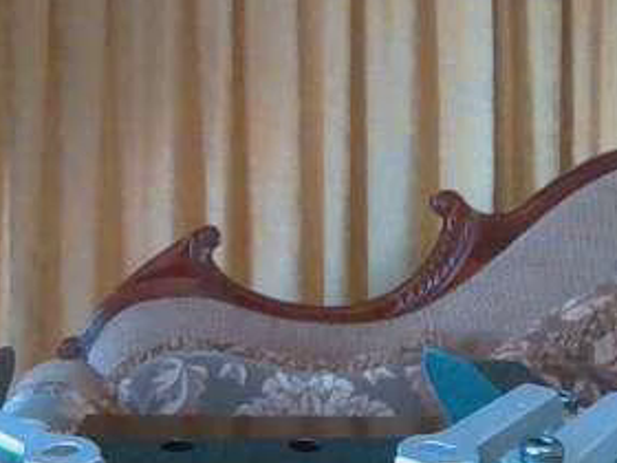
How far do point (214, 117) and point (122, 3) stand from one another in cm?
43.1

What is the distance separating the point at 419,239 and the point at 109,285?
906 mm

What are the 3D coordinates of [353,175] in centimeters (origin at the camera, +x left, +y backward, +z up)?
(-12.4, -256.2, 16.6)

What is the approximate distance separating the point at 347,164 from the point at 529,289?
723 millimetres

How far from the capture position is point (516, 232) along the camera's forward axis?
209.0 cm

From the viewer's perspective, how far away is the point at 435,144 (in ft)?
8.44

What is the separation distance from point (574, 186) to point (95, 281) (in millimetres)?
1313

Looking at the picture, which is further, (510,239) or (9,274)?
(9,274)

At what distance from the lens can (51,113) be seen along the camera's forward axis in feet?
8.02

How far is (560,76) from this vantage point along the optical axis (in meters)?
2.63

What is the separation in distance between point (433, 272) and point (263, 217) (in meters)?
0.64

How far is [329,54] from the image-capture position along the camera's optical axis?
8.243ft

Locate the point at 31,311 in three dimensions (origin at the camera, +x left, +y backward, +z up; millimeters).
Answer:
(813, -2490, -238)

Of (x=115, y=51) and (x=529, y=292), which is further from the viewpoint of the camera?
(x=115, y=51)

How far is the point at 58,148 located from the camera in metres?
2.46

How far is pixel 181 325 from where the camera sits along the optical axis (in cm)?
191.4

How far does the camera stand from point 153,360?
1.75m

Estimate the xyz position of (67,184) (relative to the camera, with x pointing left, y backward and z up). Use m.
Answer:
(0.705, -2.467, 0.137)

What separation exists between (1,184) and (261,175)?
2.503 feet

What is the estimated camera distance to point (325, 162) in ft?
8.32

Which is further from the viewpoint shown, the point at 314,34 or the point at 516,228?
the point at 314,34
